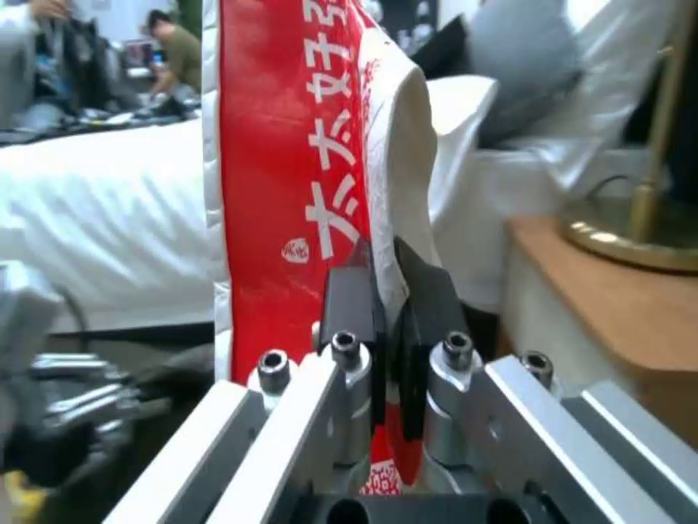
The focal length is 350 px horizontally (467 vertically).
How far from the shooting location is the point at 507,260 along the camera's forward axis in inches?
28.97

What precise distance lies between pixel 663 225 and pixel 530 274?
0.639 feet

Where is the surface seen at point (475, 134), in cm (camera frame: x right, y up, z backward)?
(21.3, 15.9, -59.2)

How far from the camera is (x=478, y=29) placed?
2.165 ft

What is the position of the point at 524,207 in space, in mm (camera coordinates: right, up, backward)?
(355, 81, -712)

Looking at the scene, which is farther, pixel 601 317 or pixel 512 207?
pixel 512 207

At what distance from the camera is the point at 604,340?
379mm

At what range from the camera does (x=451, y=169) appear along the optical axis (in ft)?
1.952

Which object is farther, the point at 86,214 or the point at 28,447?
the point at 86,214

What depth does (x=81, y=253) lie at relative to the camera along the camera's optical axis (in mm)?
776

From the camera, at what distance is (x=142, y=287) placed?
0.790 meters

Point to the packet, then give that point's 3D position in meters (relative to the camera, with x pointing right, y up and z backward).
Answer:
(291,145), at (-0.028, 0.042, -0.171)

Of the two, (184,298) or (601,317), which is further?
(184,298)

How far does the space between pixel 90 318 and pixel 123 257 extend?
0.594 ft

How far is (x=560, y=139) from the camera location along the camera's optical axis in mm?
675

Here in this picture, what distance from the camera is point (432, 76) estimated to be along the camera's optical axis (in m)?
0.673

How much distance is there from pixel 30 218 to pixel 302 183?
35.79 inches

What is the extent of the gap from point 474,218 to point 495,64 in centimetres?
22.1
